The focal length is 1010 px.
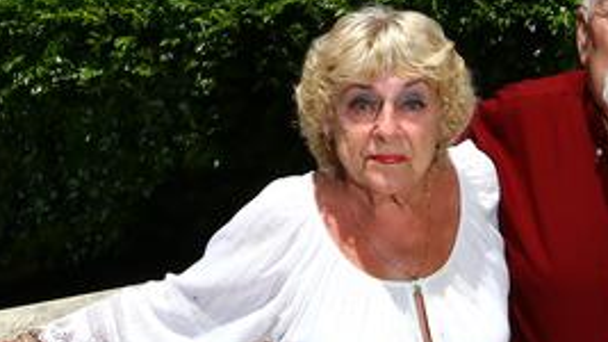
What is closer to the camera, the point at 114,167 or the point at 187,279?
the point at 187,279

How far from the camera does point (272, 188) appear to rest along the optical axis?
6.99ft

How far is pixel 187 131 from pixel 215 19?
0.41 metres

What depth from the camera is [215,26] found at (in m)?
3.49

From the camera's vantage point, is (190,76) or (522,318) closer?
(522,318)

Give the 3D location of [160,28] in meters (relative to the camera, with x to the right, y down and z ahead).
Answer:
(-0.49, -0.49, 3.53)

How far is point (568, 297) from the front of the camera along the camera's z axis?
7.01 feet

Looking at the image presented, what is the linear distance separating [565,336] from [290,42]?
1.79m

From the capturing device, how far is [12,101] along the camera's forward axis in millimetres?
3448

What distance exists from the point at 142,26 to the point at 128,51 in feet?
0.31

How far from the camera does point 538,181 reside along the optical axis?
221 cm

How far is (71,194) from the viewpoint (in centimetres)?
364

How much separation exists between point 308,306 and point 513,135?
654 mm

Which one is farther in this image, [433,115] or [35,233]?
[35,233]

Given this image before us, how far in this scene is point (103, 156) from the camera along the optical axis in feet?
11.8

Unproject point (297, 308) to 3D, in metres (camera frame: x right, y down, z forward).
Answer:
(-0.01, 0.27, 2.02)

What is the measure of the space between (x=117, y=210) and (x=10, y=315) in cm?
113

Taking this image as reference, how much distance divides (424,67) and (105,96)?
1.75m

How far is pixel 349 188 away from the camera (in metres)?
2.13

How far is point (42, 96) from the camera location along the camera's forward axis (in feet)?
11.3

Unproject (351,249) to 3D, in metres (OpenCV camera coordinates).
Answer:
(0.10, 0.16, 2.06)
